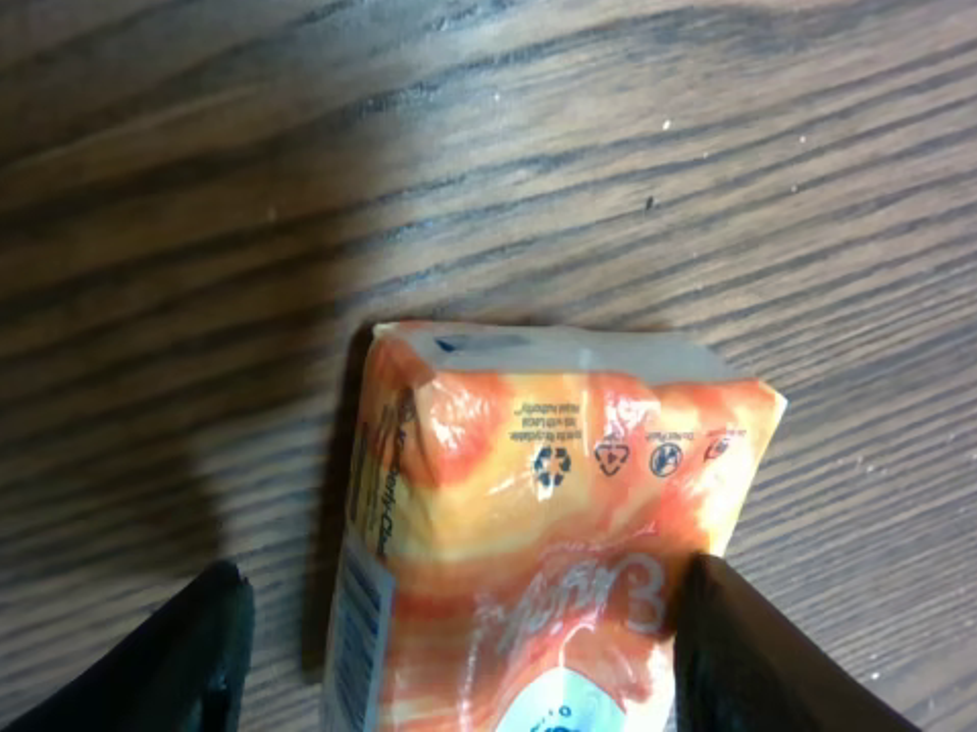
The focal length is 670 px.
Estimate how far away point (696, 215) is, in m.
0.100
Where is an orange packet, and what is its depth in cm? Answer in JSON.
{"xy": [561, 445], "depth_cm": 7.6}
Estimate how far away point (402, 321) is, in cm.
9.5
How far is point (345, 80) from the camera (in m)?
0.081
